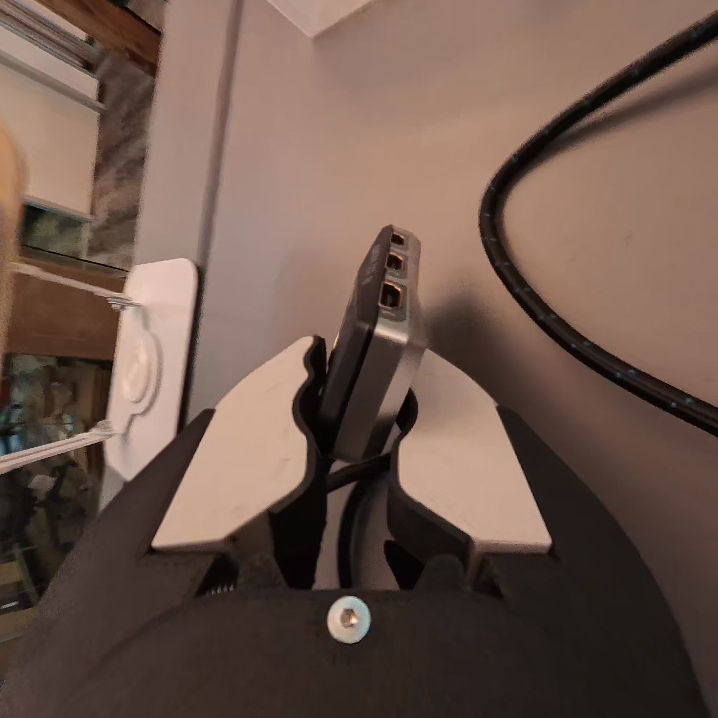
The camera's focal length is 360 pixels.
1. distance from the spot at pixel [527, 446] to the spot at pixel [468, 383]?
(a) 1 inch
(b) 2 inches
a
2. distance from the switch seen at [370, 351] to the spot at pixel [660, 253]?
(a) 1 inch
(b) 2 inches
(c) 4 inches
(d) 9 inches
c
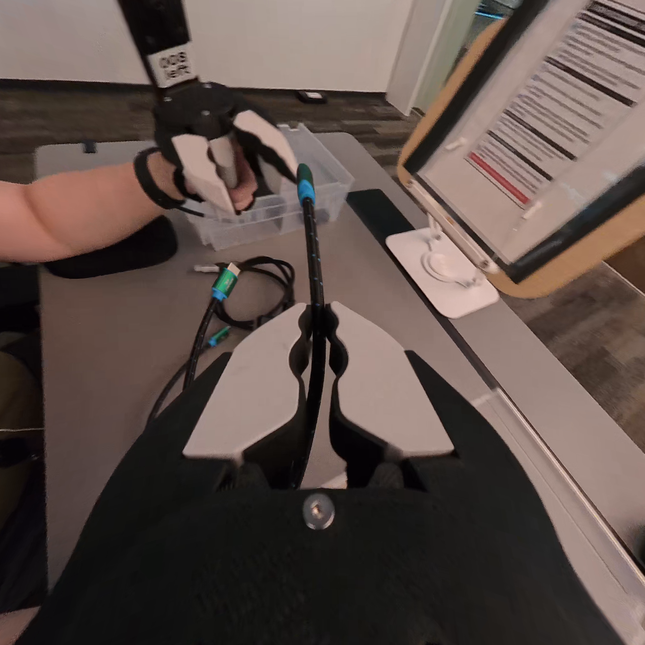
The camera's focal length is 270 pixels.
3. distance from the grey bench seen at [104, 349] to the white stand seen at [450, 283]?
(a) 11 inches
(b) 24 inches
b
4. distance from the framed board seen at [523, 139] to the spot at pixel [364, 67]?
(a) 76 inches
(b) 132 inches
b
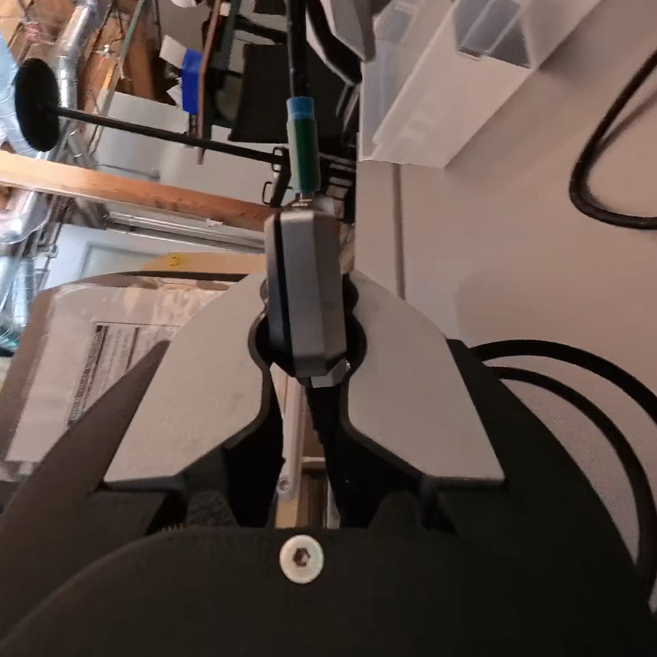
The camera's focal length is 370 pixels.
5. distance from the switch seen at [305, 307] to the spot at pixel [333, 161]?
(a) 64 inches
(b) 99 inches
b
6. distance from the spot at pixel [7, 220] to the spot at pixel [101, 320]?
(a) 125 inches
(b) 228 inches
a
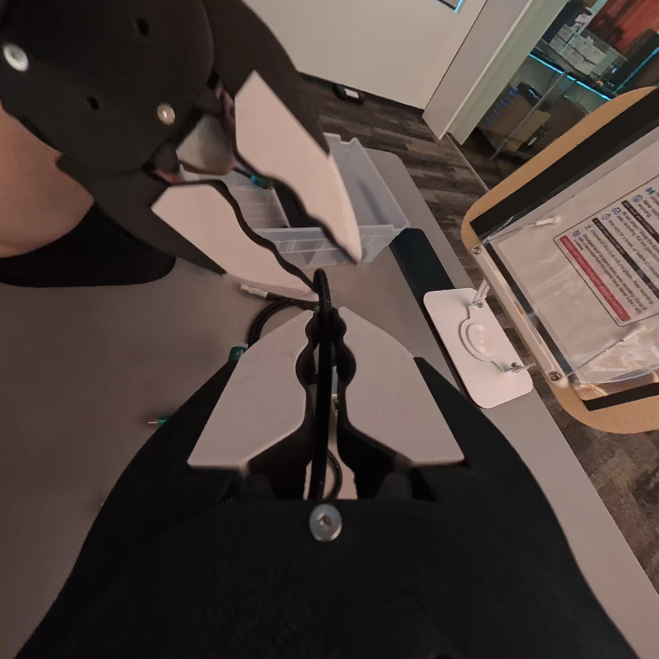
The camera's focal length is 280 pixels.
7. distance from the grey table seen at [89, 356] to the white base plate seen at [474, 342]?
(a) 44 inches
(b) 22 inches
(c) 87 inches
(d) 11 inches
b
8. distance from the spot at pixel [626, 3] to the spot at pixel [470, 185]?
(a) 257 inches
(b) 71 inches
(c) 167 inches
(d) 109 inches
b
